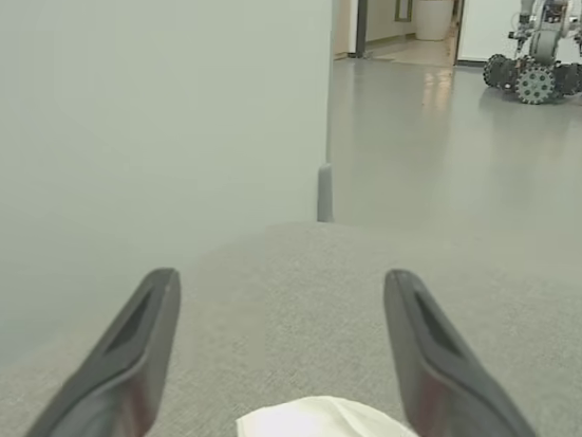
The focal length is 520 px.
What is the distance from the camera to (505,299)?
0.42m

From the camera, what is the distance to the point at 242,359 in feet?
1.13

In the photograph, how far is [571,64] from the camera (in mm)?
2779

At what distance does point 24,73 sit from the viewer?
0.55m

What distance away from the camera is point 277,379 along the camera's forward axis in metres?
0.32

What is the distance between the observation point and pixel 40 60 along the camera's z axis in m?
0.56
